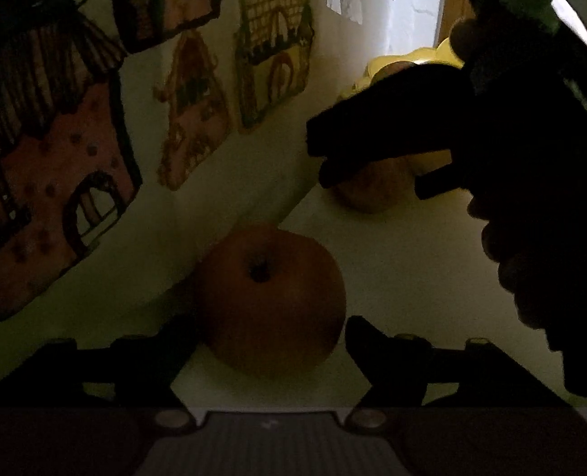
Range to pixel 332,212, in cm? 25.0cm
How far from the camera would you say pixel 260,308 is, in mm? 119mm
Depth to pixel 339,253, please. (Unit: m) 0.219m
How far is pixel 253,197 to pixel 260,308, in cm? 8.4cm
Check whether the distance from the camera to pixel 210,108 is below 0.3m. yes
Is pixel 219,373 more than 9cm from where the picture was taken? yes
